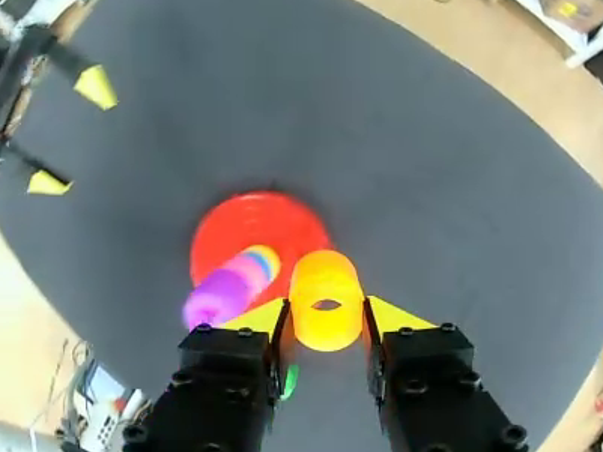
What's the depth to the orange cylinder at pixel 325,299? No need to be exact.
12 centimeters
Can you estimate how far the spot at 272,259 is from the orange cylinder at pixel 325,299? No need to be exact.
22 centimeters
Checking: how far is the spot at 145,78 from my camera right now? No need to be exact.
39 centimeters
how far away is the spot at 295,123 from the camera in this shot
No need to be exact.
38 centimeters
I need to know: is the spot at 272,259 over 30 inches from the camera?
no
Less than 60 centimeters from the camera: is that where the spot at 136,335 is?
yes
